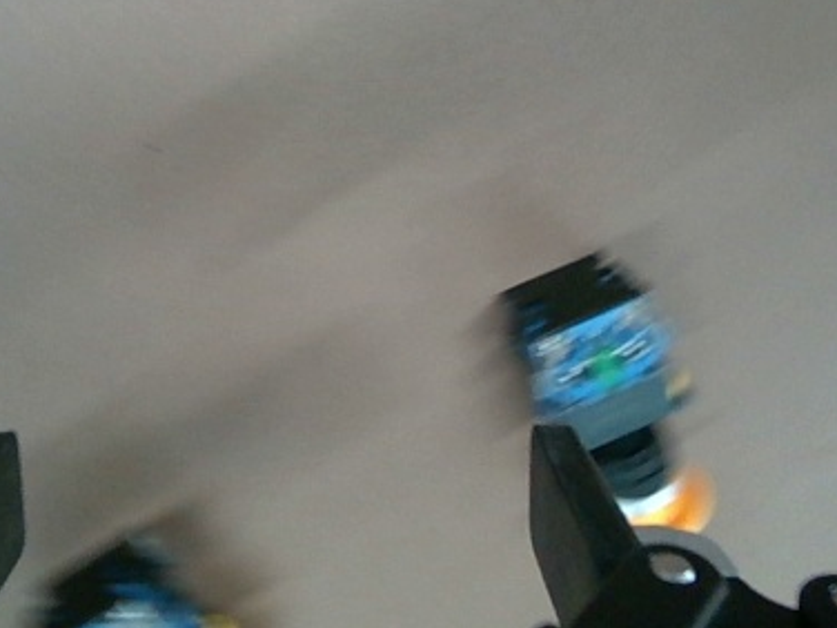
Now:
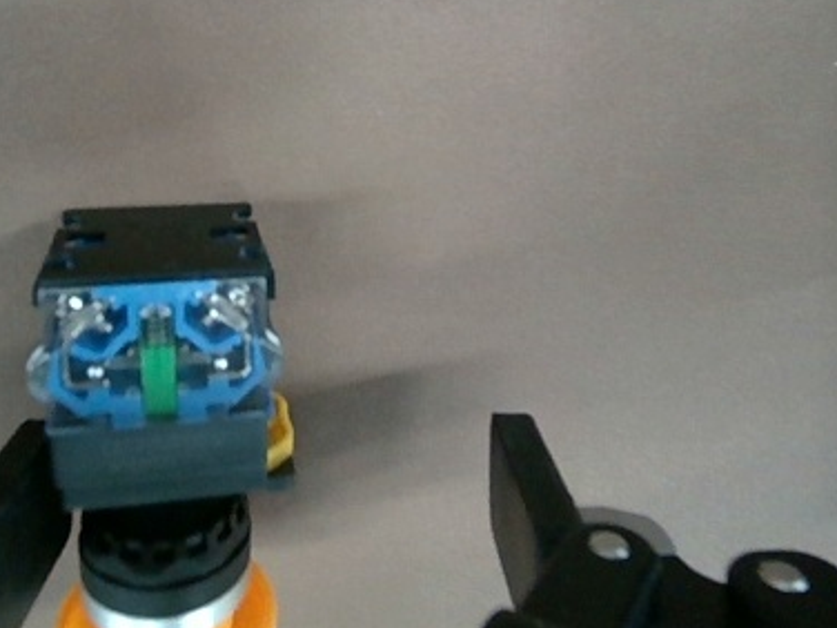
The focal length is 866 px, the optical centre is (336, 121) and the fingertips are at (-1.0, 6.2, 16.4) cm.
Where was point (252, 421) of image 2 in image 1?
[657, 377]
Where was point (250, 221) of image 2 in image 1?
[608, 263]
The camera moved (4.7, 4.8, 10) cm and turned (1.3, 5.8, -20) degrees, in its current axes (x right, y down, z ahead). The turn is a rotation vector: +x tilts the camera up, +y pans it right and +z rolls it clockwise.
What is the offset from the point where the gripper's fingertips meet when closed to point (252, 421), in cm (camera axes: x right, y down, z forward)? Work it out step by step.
In image 1: (657, 377)
Lens distortion: small
With the camera's turn undone = (657, 377) rotated by (-1.3, -5.8, 20) degrees = (458, 469)
Shift in x = 458 - 252 = 206 px
Pixels from centre = 458 - 336 = 122 px
Depth = (focal length * move right - pixels from centre * move ahead) / shift = (866 * 4.7 - 122 * 10) / 206 = (4070.2 - 1220) / 206 = 2850.2 / 206 = 13.8 cm
Right of the camera = (x - centre x) * depth / focal length = (252 - 336) * 13.8 / 866 = -1.3 cm
Down from the camera = (y - centre y) * depth / focal length = (421 - 121) * 13.8 / 866 = 4.8 cm
From the fingertips = (right, down, depth) - fingertips = (-1.3, 4.8, 13.8) - (-1.0, 6.2, 16.4) = (-0.3, -1.4, -2.6) cm
Between the fingers? maybe
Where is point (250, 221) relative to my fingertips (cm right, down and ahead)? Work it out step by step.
In image 1: (608, 263)
Lens distortion: small
With the camera's turn undone = (608, 263) rotated by (-1.3, -5.8, 20) degrees = (451, 348)
Shift in x = 451 - 250 = 201 px
Pixels from centre = 451 - 336 = 115 px
Depth = (focal length * move right - pixels from centre * move ahead) / shift = (866 * 4.7 - 115 * 10) / 201 = (4070.2 - 1150) / 201 = 2920.2 / 201 = 14.5 cm
Right of the camera = (x - centre x) * depth / focal length = (250 - 336) * 14.5 / 866 = -1.4 cm
Down from the camera = (y - centre y) * depth / focal length = (221 - 121) * 14.5 / 866 = 1.7 cm
From the fingertips = (right, down, depth) - fingertips = (-1.4, 1.7, 14.5) - (-1.0, 6.2, 16.4) = (-0.4, -4.5, -1.9) cm
Between the fingers? no
